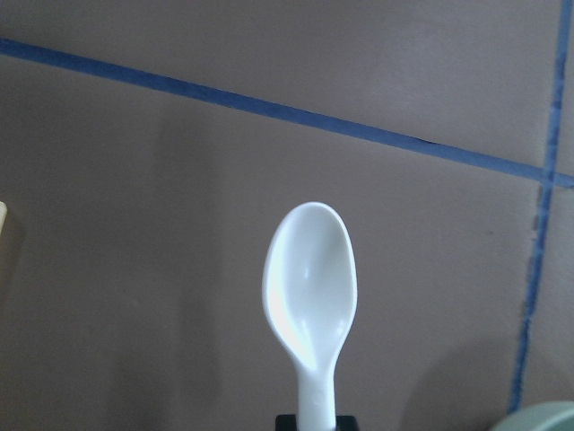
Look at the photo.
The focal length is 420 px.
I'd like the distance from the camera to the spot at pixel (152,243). 10.1 in
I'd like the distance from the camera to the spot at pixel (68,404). 9.5 in
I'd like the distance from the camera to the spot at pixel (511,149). 12.0 in
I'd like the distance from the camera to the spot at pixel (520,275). 11.7 in
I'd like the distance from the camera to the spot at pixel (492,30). 12.2 in
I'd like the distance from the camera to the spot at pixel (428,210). 11.3 in
